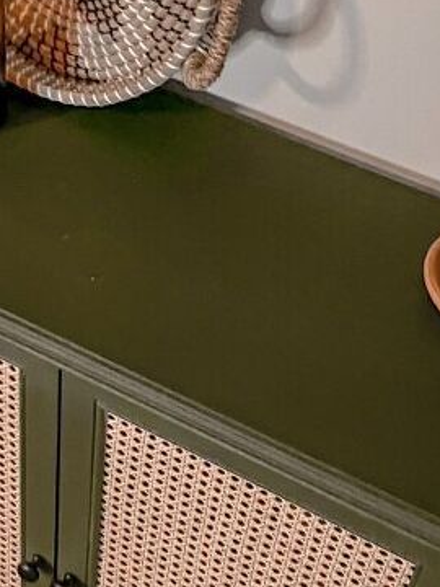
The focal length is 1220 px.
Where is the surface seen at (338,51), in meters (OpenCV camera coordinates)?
(0.12, -0.24, 1.23)

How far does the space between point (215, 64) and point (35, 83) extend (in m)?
0.20

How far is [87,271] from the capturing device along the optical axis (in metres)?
1.12

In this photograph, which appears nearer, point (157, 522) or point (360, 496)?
point (360, 496)

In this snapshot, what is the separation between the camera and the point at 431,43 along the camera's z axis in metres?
1.17

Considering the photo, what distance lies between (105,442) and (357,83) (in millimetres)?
443

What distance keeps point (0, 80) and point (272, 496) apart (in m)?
0.51

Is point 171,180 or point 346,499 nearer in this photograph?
point 346,499

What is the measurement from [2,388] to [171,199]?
0.25 m

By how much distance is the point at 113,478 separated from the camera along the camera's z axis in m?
1.14

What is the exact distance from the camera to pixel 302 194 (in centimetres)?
123

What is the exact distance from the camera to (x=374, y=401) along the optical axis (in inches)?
40.4

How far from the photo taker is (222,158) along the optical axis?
1.26 m

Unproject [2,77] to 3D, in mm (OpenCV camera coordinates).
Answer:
(-222, -220, 1248)

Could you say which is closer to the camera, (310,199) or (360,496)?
(360,496)

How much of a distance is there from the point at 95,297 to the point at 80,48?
31cm

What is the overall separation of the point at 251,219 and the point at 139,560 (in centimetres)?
35

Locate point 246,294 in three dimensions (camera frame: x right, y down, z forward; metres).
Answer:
(0.02, 0.00, 1.11)

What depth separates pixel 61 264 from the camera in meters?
1.12

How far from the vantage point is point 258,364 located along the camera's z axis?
1.05 meters

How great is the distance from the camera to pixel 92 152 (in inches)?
48.9
